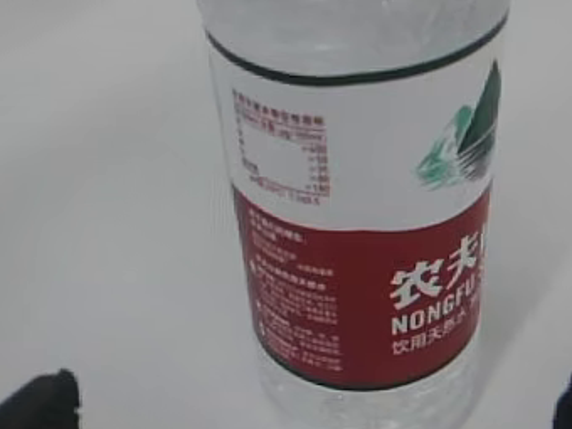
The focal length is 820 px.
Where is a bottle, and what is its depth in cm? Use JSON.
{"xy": [359, 175], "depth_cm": 16.0}
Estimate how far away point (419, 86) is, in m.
0.150
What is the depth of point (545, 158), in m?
0.330
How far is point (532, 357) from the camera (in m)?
0.253
